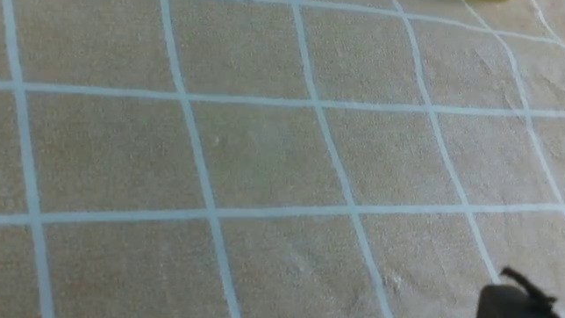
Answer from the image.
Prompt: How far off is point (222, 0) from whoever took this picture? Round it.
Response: 27 centimetres.

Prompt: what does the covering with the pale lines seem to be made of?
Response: fabric or a cloth-like material

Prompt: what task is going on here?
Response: can't tell from this view

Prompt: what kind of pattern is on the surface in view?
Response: a grid of light blue lines

